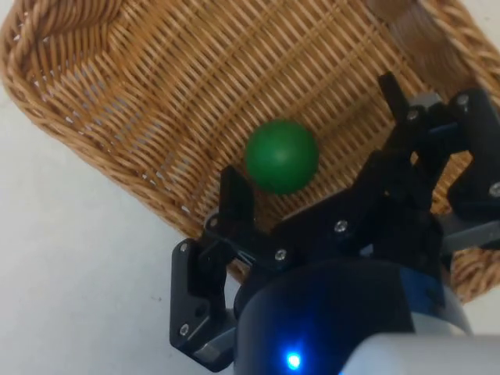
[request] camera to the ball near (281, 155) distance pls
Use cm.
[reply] Close to 27.1 cm.
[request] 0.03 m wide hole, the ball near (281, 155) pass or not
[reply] no
